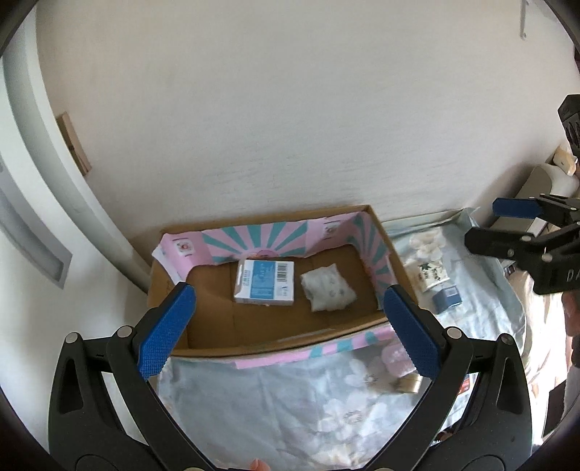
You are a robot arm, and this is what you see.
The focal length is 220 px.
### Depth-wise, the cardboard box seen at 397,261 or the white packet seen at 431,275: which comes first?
the cardboard box

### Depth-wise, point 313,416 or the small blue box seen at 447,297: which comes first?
point 313,416

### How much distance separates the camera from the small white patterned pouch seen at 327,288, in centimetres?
~32.3 cm

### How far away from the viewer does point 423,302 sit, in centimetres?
~35.0 cm

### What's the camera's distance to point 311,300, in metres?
~0.327 m

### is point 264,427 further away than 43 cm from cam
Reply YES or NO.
NO

